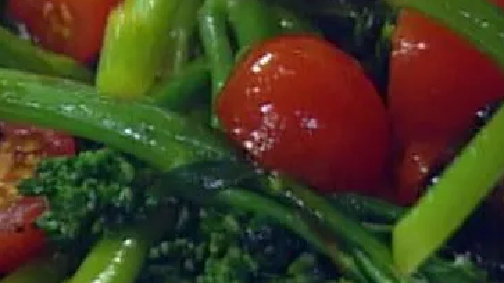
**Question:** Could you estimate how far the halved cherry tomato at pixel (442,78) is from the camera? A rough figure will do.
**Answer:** Roughly 306 mm

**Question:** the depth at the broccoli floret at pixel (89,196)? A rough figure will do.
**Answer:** Roughly 292 mm

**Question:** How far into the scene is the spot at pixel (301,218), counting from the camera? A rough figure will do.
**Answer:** Roughly 291 mm

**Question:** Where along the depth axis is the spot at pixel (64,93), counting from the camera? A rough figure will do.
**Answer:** Roughly 302 mm

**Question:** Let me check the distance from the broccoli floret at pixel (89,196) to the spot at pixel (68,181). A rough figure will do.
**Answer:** Roughly 4 mm

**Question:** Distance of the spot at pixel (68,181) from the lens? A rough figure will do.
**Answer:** Roughly 293 mm

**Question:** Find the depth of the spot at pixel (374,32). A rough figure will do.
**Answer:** Roughly 327 mm

